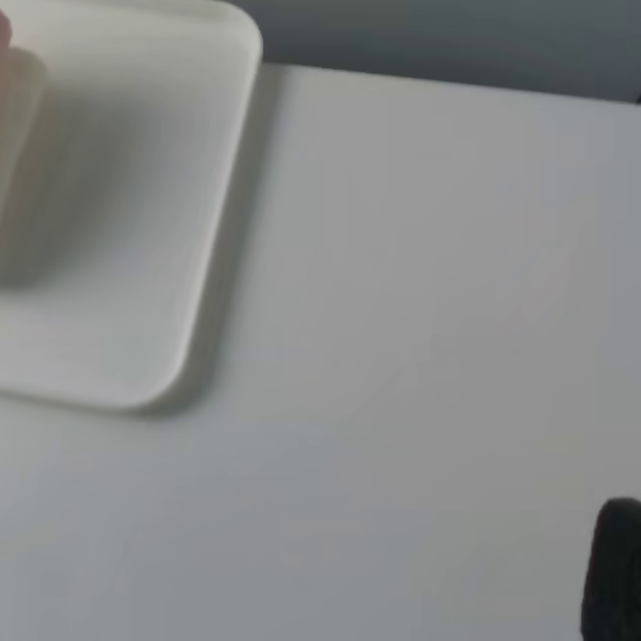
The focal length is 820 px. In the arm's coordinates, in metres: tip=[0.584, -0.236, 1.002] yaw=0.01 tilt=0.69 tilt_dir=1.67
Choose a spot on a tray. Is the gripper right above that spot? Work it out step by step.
Tray: at (209, 232)
Going straight down, the gripper lands at: (290, 555)
Gap right in the image ≈ -0.040 m
Gap up in the image ≈ 0.175 m
Image right, in the arm's axes = (cos(yaw), sin(yaw)) = (cos(0.01), sin(0.01)) = (1.000, 0.010)
Image up, in the arm's axes = (-sin(yaw), cos(yaw)) = (-0.010, 1.000)
Move = gap right × image right + gap up × image up = -0.040 × (1.000, 0.010) + 0.175 × (-0.010, 1.000) = (-0.042, 0.175) m
New position = tip + move = (0.584, -0.236) + (-0.042, 0.175) = (0.542, -0.061) m
Distance to move = √((-0.042)² + 0.175²) = 0.180 m
Lined up (within 0.02 m)? 0.180 ≥ 0.02, so no
